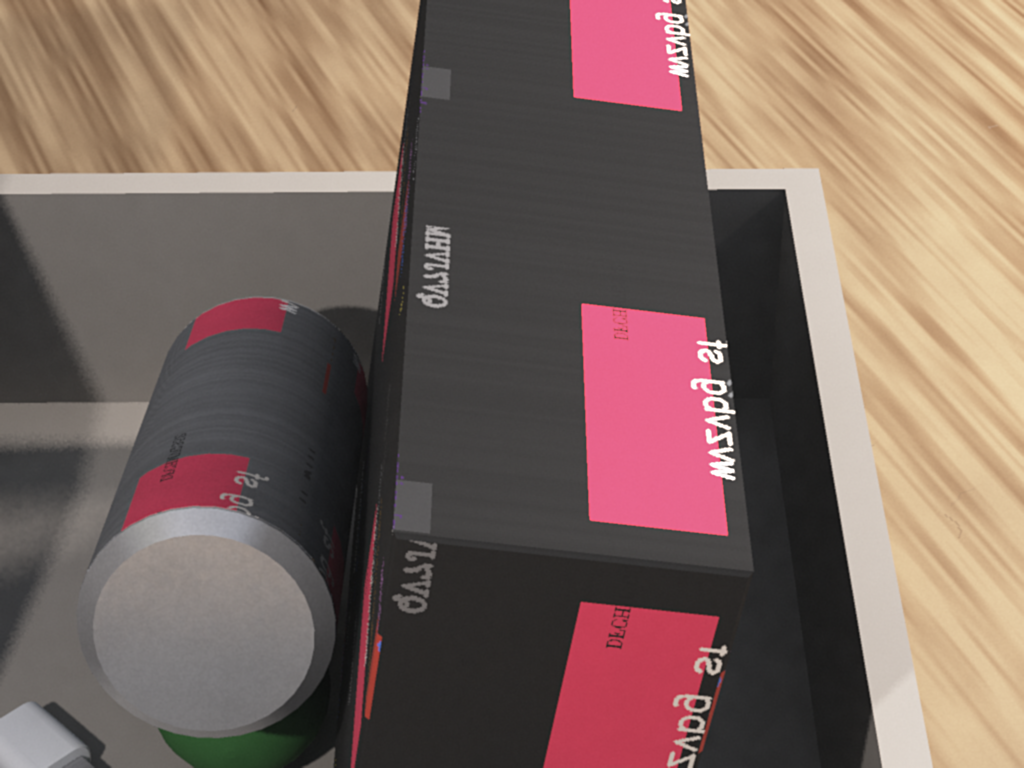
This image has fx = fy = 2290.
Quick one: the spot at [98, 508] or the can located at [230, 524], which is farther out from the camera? the spot at [98, 508]
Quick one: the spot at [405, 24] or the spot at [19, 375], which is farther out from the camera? the spot at [405, 24]
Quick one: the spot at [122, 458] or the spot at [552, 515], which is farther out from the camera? the spot at [122, 458]
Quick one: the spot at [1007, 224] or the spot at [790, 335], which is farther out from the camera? the spot at [1007, 224]
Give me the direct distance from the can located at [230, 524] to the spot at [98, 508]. ~17.7 cm
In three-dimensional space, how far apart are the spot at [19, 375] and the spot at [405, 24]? ~24.8 cm
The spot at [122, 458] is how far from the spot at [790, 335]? ~18.9 cm
